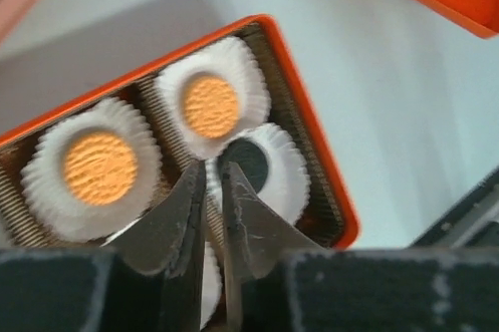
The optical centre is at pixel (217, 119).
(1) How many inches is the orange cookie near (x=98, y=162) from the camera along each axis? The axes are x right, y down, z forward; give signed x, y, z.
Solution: [-3.1, 1.2, 11.3]
